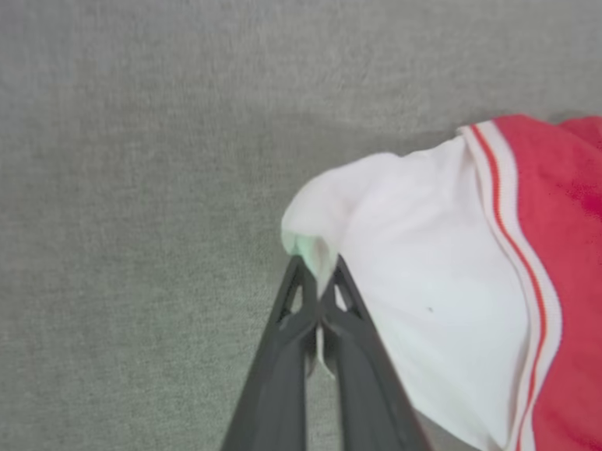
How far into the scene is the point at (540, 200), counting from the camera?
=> 17.2cm
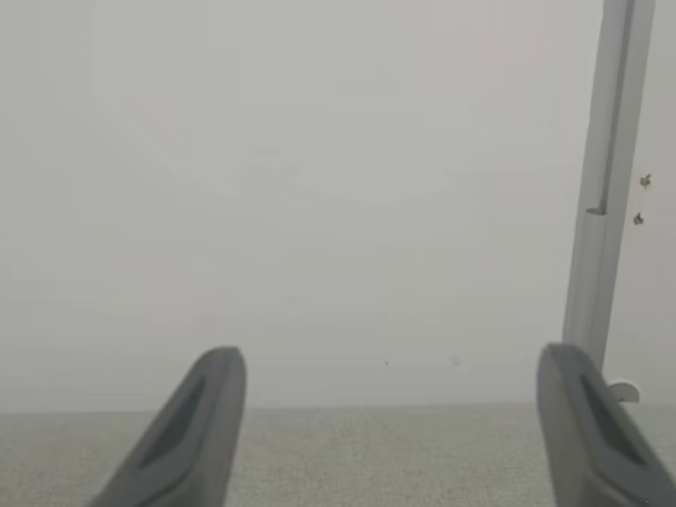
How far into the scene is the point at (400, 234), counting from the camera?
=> 61.8cm
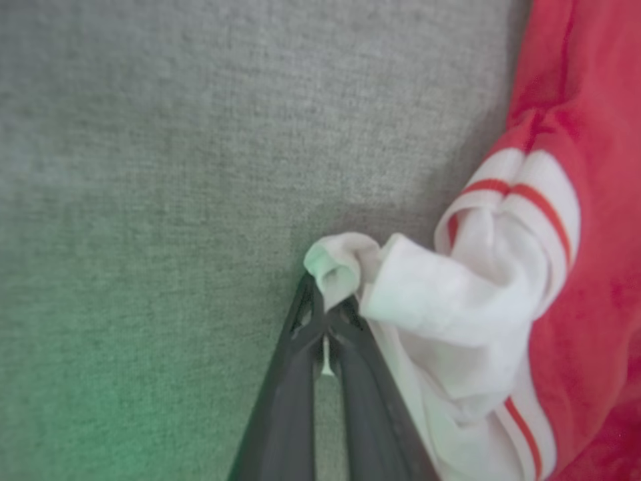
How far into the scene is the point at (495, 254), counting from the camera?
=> 9.8cm
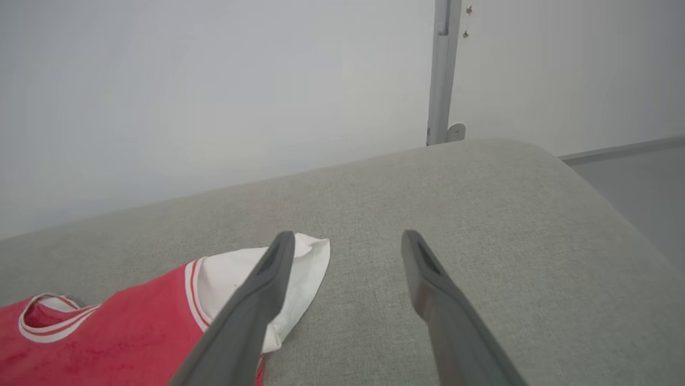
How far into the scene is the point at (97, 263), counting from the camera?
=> 32.0cm
